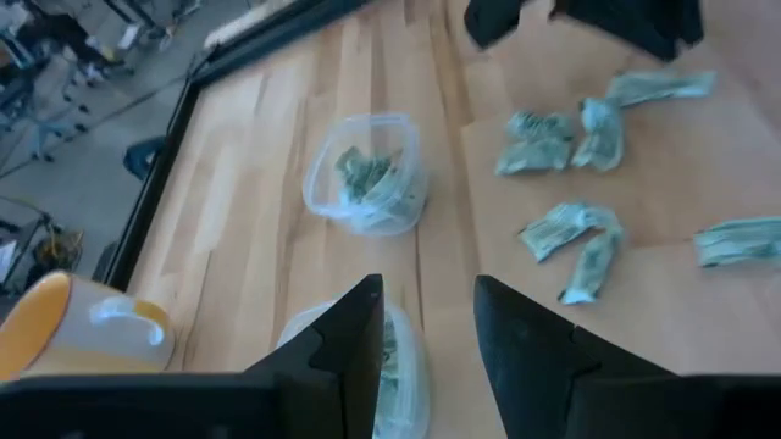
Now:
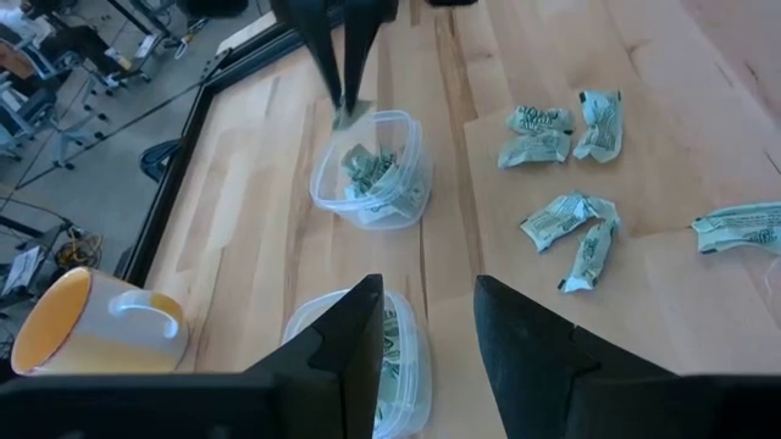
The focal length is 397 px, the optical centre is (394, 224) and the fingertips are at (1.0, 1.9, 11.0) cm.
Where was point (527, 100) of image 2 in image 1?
[527, 105]
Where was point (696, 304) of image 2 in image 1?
[697, 318]
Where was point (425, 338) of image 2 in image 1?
[422, 348]
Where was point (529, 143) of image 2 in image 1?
[528, 149]
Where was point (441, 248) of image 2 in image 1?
[437, 256]
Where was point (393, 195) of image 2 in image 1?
[390, 202]
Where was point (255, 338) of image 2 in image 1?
[245, 345]
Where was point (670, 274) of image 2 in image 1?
[671, 287]
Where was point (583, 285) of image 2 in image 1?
[584, 297]
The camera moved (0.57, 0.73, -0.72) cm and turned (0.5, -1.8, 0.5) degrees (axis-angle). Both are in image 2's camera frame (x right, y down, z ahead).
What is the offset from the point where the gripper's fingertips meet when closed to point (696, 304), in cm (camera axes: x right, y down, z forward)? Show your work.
Same point in image 1: (697, 318)
Lens distortion: small
With the camera's turn undone = (697, 318) rotated by (-0.5, 1.8, -0.5) degrees = (719, 321)
Disparity in x = 719 - 696 = 23 px
Pixels from centre = 719 - 394 = 325 px
Depth = (focal length * move right - pixels from centre * move ahead) / disparity = (397 * 0.57 - 325 * (-0.72)) / 23 = (226.29 - (-234)) / 23 = 460.29 / 23 = 20.0 cm
Right of the camera ~ 15.4 cm
Down from the camera ~ 4.1 cm
Offset = (right, down, depth) - fingertips = (15.4, 4.1, 20.0) - (1.0, 1.9, 11.0) = (14.4, 2.2, 9.0) cm
Between the fingers? no
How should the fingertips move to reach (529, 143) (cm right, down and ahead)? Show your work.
Same point in image 1: (528, 149)
Lens distortion: small
With the camera's turn undone = (528, 149) rotated by (-0.5, 1.8, -0.5) degrees = (541, 151)
Disparity in x = 541 - 529 = 12 px
Pixels from centre = 541 - 394 = 147 px
Depth = (focal length * move right - pixels from centre * move ahead) / disparity = (397 * 0.57 - 147 * (-0.72)) / 12 = (226.29 - (-105.84)) / 12 = 332.13 / 12 = 27.7 cm
Right of the camera = (x - centre x) * depth / focal length = (529 - 394) * 27.7 / 397 = 9.4 cm
Down from the camera = (y - centre y) * depth / focal length = (143 - 224) * 27.7 / 397 = -5.7 cm
Offset = (right, down, depth) - fingertips = (9.4, -5.7, 27.7) - (1.0, 1.9, 11.0) = (8.4, -7.6, 16.7) cm
Between the fingers? no
